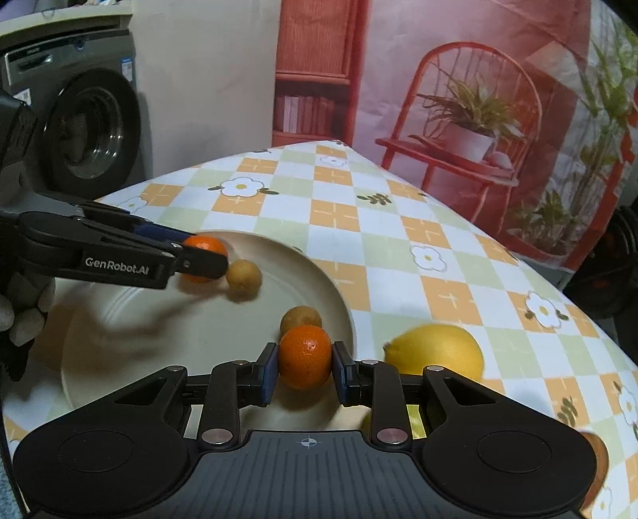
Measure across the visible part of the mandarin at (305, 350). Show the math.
Real size ~ 3.1 cm
Opposite edges: (305, 324), (305, 389)
Size in the image = 389 - 324 = 65 px
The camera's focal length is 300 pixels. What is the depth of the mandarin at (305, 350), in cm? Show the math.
Depth = focal length * real size / size in the image = 300 * 3.1 / 65 = 14.3 cm
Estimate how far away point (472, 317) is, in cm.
23.9
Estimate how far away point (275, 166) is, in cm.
41.6
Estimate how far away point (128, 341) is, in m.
0.180
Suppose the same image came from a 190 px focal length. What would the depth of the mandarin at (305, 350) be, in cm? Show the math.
Depth = focal length * real size / size in the image = 190 * 3.1 / 65 = 9.1 cm
